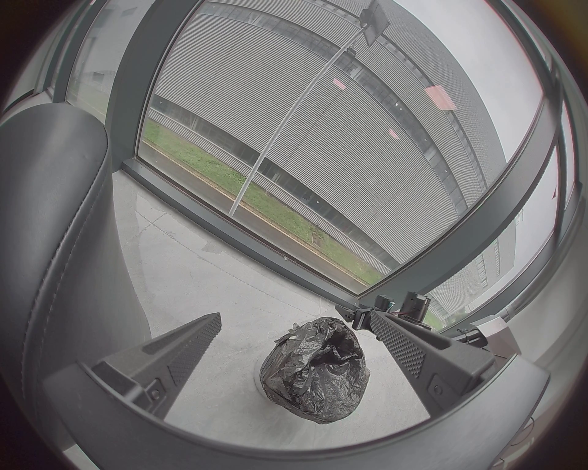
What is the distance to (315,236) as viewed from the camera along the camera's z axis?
65.0cm

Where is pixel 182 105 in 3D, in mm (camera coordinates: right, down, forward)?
(-390, -456, 386)

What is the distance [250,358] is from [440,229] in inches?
35.31

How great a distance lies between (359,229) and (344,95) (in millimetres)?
470

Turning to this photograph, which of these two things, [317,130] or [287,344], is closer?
[287,344]

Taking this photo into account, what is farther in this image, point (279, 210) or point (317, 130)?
point (279, 210)

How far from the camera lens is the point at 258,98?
0.381m

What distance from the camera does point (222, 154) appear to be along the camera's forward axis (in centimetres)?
49.4

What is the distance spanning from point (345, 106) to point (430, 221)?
0.563 meters

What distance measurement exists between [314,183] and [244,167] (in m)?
0.252

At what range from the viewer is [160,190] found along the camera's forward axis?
0.514 meters

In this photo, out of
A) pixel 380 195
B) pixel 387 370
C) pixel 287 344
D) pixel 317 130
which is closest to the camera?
pixel 287 344

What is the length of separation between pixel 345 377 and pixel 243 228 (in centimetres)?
62.5

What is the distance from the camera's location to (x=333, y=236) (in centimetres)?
64.2

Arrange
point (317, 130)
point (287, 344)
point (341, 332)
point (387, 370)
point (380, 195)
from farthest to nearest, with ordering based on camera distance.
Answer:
point (387, 370), point (380, 195), point (317, 130), point (341, 332), point (287, 344)

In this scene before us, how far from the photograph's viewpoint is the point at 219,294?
0.471 meters

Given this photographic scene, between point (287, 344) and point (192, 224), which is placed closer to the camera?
point (287, 344)

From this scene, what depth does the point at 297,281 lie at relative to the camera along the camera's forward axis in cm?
70.4

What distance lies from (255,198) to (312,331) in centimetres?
47.5

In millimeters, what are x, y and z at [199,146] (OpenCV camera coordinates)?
(-343, -325, 478)

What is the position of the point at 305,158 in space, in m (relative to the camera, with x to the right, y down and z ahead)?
(0.036, -0.248, 0.483)

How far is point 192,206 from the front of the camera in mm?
574

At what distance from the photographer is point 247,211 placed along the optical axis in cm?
61.6
